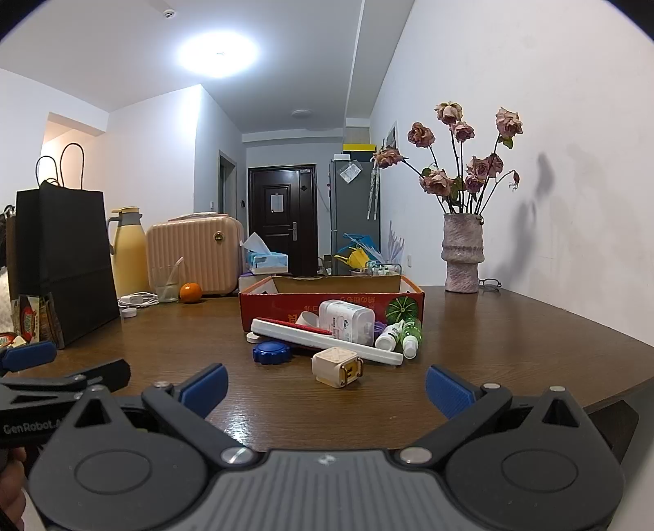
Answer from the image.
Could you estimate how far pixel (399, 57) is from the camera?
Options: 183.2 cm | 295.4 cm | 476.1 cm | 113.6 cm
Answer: 183.2 cm
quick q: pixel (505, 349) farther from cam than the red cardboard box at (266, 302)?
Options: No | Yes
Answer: No
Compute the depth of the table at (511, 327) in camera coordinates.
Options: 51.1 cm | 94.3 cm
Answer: 51.1 cm
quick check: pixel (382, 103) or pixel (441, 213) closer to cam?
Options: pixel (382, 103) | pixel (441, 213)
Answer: pixel (441, 213)
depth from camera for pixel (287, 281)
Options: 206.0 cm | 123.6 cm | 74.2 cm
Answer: 74.2 cm
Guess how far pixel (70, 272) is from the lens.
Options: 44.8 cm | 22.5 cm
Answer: 44.8 cm
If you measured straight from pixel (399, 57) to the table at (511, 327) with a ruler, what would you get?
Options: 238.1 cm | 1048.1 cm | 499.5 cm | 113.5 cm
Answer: 238.1 cm
